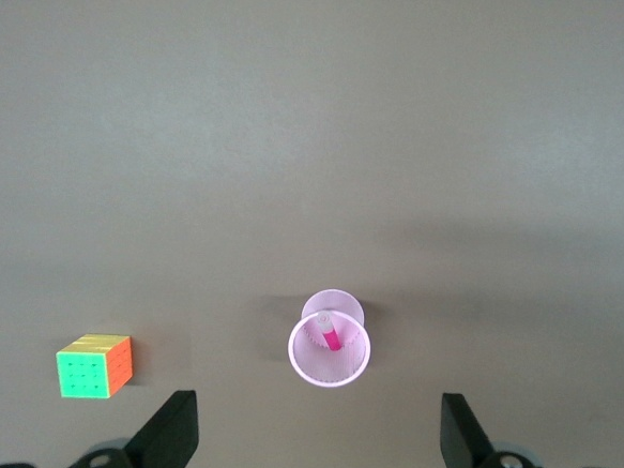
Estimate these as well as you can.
Query: what's the forward distance to the pink marker from the fingertips along the tool axis
Result: 34.3 cm
